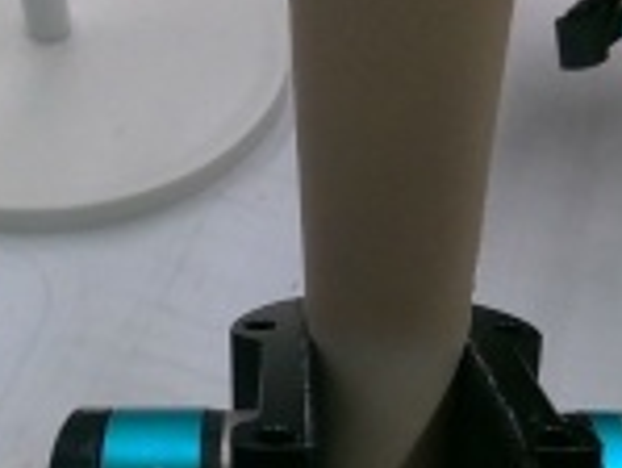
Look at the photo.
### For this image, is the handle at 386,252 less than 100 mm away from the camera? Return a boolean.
True

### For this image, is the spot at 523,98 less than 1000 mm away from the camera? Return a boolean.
True

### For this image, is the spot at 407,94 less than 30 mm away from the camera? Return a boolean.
False

